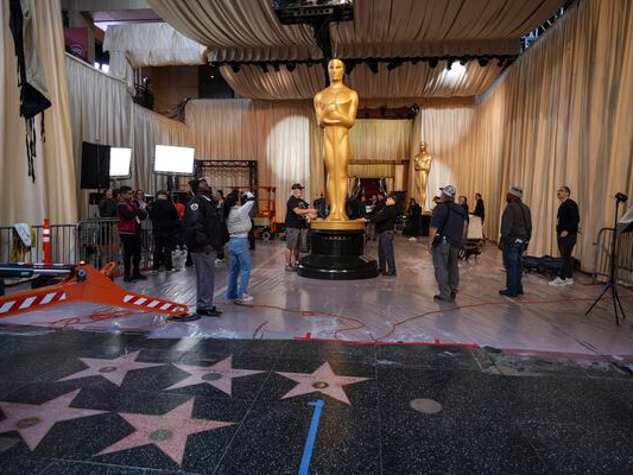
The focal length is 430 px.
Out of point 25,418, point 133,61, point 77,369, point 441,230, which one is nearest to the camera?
point 25,418

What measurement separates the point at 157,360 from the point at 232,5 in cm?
908

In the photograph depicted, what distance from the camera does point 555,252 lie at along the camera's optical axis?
31.4 feet

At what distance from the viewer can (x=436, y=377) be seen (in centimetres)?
334

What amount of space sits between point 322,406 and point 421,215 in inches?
570

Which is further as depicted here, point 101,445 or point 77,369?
point 77,369

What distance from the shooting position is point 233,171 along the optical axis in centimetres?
1846

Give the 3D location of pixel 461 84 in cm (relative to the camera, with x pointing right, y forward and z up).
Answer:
(507, 1491, 533)

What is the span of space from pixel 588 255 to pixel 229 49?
1130cm

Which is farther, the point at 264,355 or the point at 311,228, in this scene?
the point at 311,228

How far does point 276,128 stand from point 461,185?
8085 millimetres

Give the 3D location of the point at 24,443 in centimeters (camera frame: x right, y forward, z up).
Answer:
(-162, 242, -115)

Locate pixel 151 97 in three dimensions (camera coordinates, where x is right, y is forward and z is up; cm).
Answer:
(-664, 1742, 562)

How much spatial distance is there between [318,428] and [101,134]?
11.7 meters

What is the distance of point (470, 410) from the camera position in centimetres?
280

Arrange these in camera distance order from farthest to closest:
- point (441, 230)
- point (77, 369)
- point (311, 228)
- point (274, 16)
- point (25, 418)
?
1. point (274, 16)
2. point (311, 228)
3. point (441, 230)
4. point (77, 369)
5. point (25, 418)

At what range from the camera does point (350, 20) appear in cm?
980

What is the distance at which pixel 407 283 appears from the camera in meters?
7.29

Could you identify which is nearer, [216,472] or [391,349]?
[216,472]

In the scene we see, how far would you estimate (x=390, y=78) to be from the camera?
48.0 feet

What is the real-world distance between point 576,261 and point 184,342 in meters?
7.85

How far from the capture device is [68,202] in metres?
8.20

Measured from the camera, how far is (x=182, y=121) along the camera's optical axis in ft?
62.3
